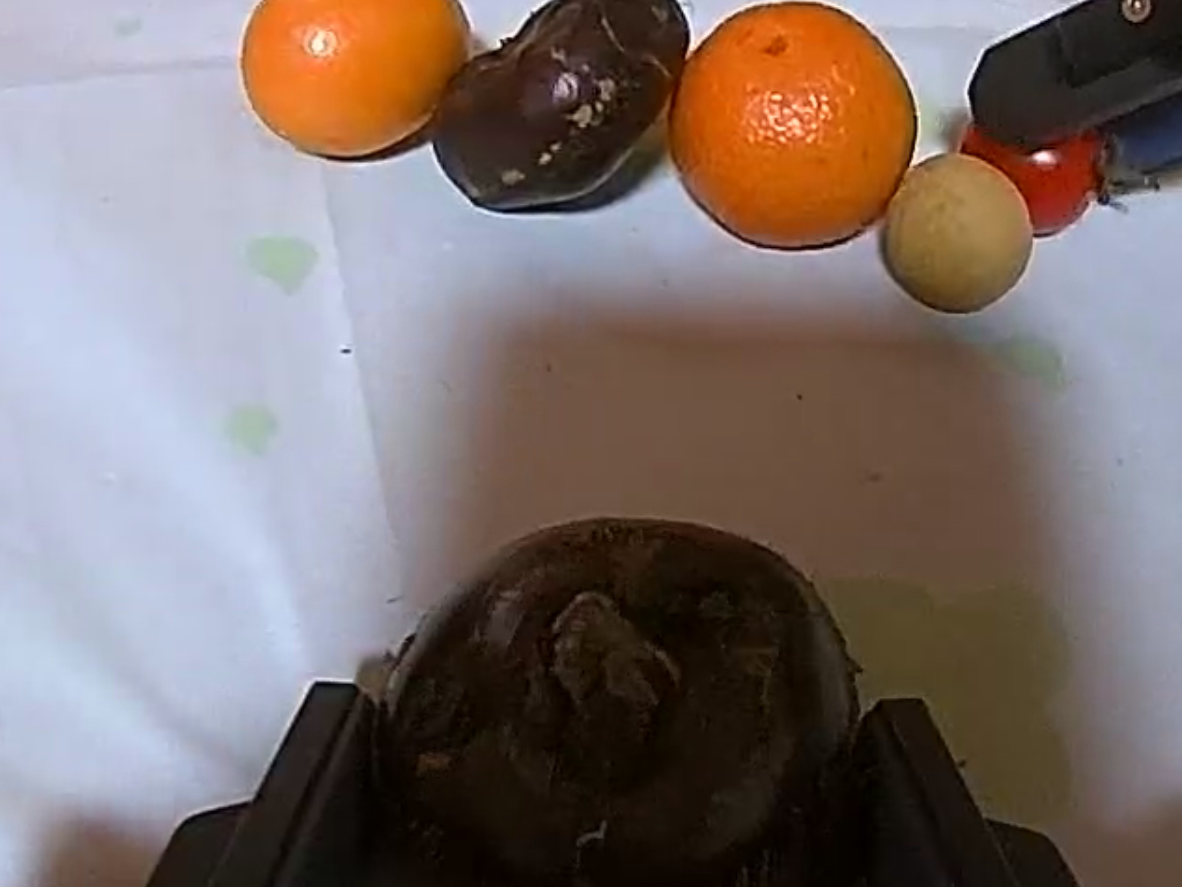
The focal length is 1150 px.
Question: Locate the round dark brown fruit and estimate the distance from the camera (centimeters).
Answer: 613,798, 9.8 centimeters

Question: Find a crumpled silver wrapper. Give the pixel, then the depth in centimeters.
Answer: crumpled silver wrapper not found

Question: If I'm looking through this camera, how far away is the small beige ball? In centimeters, please.
Answer: 16.7 centimeters

Question: At which pixel can you see a dark oblong fruit, and how far away, in centimeters?
Answer: 561,86, 16.4 centimeters

Question: At which pixel can you see a red cherry tomato, and how far away, in centimeters?
Answer: 1050,178, 18.3 centimeters

